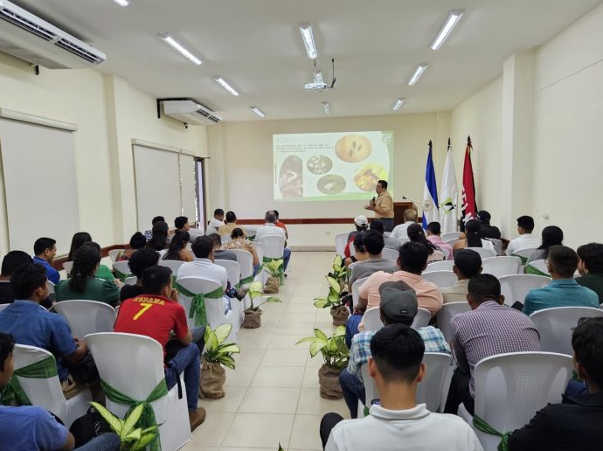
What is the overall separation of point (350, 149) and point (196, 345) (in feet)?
27.4

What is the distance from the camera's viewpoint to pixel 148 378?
2.16 m

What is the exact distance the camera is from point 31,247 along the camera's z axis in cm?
485

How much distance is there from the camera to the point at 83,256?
9.37ft

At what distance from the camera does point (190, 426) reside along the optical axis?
9.15 feet

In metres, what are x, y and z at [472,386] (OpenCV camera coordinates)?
(0.80, 0.75, 1.97)

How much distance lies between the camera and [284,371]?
3.68m

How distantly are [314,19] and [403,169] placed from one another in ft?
22.0

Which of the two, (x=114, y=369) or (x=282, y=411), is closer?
(x=114, y=369)

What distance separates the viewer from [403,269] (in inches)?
110

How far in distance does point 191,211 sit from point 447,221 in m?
5.71

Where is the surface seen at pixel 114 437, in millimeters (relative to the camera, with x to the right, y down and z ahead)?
(-825, 933, 1855)

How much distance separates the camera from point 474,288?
2.18 meters

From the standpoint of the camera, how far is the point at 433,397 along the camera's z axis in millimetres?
1990

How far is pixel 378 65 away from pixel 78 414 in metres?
5.65

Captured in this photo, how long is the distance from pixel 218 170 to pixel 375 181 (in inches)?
165

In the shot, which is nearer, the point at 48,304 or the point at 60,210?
the point at 48,304

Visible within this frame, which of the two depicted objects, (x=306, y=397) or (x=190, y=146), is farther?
(x=190, y=146)

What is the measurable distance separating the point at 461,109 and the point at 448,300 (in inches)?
303

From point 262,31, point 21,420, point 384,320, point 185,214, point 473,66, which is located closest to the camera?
point 21,420

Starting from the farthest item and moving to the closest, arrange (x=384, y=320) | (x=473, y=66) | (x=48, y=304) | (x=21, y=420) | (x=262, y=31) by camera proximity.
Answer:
(x=473, y=66), (x=262, y=31), (x=48, y=304), (x=384, y=320), (x=21, y=420)

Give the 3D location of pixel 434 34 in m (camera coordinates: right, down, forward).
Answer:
(1.55, -2.22, 4.89)

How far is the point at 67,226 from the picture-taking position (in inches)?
218
